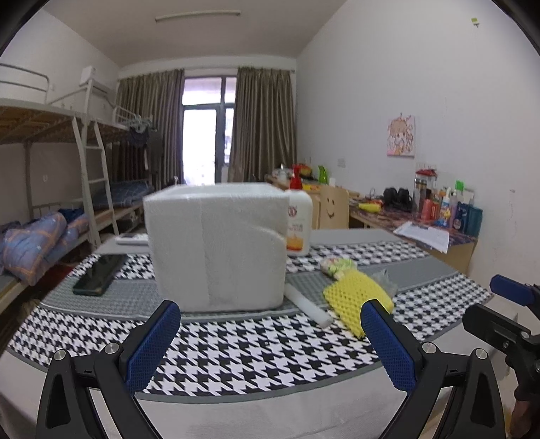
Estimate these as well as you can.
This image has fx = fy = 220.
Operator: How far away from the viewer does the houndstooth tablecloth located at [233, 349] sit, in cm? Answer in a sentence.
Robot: It's roughly 21.9cm from the lens.
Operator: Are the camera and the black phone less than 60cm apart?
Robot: Yes.
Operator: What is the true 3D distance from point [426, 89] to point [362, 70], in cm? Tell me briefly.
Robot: About 88.8cm apart.
